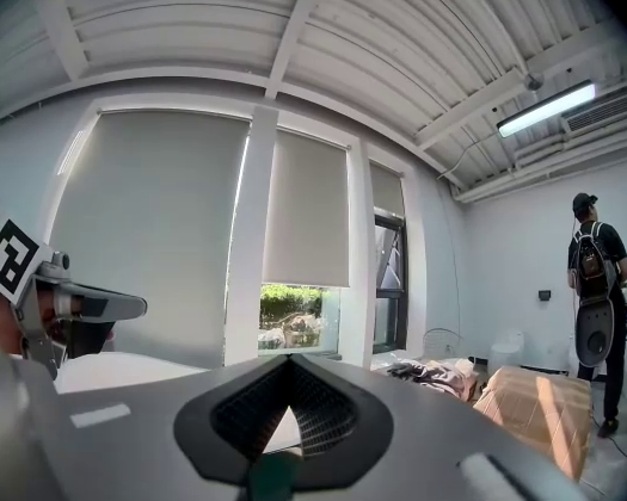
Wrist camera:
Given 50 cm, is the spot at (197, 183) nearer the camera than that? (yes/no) no
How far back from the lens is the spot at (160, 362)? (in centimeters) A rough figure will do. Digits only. 68
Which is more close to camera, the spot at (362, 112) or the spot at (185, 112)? spot at (185, 112)
